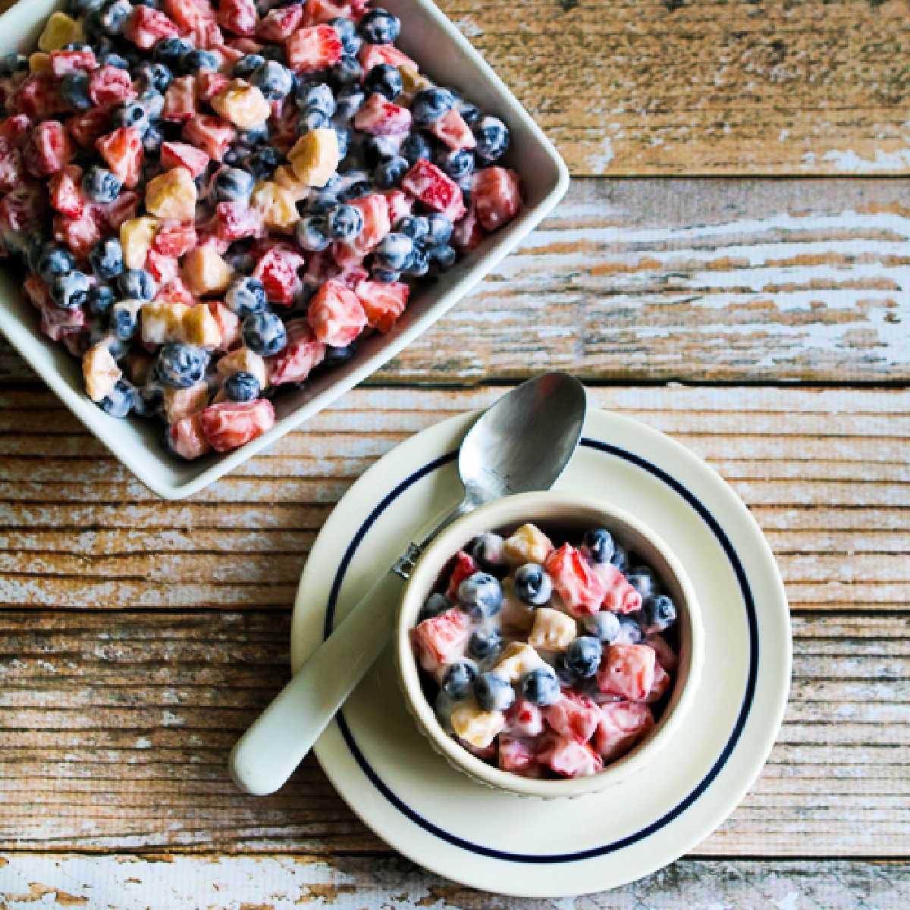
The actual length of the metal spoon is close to 18 centimeters.
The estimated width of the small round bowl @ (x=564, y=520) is 10 centimeters.
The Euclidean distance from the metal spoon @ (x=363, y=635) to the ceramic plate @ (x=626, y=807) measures 11 centimeters.
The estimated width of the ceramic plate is 17 centimeters.
